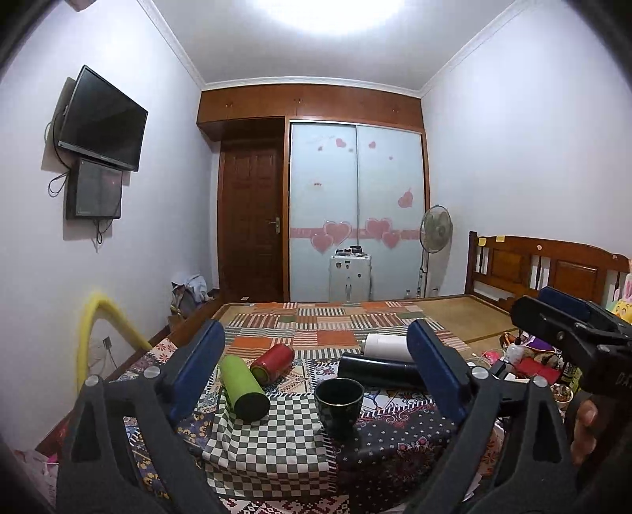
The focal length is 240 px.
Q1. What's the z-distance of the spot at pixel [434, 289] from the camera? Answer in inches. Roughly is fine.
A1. 92 inches

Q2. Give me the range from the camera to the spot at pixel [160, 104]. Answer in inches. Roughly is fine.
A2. 54 inches

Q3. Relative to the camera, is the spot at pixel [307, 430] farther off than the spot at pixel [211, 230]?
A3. no

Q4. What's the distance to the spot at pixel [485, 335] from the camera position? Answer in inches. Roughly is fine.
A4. 38 inches

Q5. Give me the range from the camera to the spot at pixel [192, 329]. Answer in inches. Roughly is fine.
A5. 39 inches

